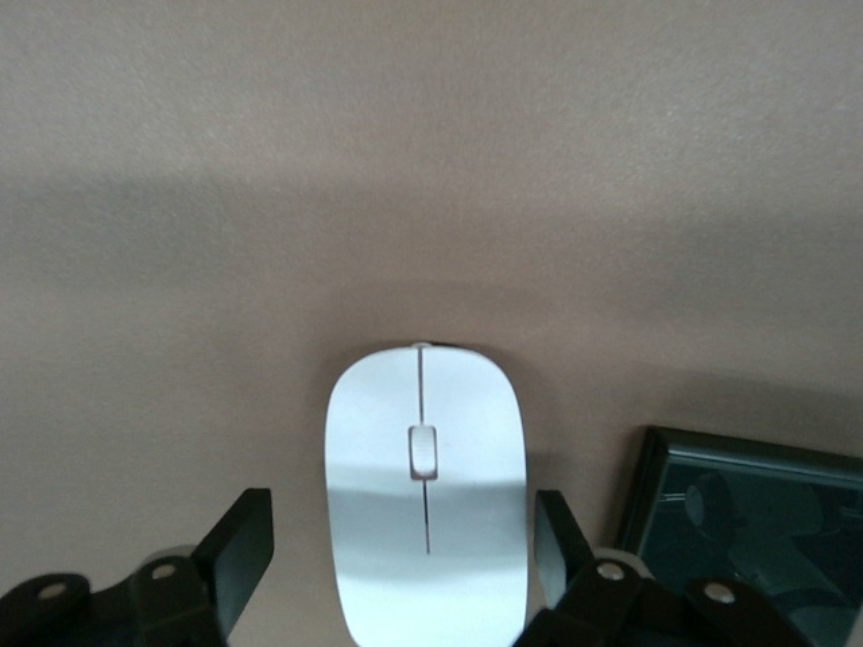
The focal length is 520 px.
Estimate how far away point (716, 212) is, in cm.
14.2
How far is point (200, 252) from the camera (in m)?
0.151
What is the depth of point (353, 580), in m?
0.150
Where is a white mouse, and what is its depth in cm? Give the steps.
Location: (426, 472)
Opposite edges: (328, 495), (525, 495)
Size in the image = 525 - 328 = 197 px
True size: about 5.4 cm
Distance from the camera = focal length * true size / size in the image = 520 * 5.4 / 197 = 14.3 cm
